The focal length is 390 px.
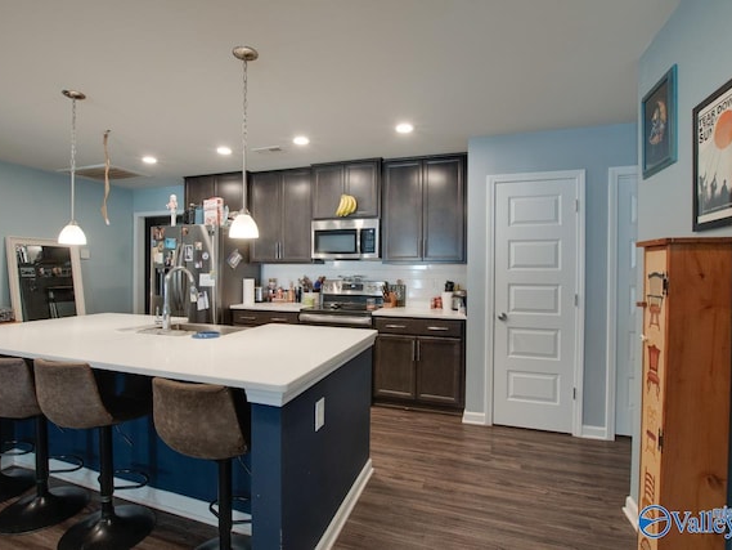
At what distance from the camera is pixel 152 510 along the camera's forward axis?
2.05m

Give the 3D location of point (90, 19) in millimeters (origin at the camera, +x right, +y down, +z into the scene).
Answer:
(-1264, -1168, 1732)

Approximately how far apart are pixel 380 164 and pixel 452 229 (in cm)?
99

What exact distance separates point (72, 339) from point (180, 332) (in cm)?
57

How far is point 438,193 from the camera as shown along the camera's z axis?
12.5 ft

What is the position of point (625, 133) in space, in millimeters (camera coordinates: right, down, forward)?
(1985, -1085, 3058)

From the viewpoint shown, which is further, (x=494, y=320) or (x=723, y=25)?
(x=494, y=320)

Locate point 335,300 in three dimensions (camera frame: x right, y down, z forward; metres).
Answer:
(-0.36, 0.29, 4.38)

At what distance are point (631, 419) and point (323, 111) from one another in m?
3.33

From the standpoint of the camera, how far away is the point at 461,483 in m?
2.45

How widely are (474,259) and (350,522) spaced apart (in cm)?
219

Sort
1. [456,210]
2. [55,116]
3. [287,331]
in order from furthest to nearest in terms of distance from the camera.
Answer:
[456,210]
[55,116]
[287,331]

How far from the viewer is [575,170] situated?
10.3 feet

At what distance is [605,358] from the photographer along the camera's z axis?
10.2ft

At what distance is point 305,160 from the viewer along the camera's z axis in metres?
4.04

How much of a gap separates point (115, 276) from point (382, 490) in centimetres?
474

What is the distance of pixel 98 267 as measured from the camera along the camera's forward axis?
498 centimetres

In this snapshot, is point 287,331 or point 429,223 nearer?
point 287,331

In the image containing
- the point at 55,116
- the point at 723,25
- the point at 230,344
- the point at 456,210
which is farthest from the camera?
the point at 456,210

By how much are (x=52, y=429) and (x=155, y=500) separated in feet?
3.03

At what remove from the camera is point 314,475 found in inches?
67.4

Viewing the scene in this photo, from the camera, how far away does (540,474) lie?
2.57 metres

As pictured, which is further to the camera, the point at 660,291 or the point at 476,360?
the point at 476,360
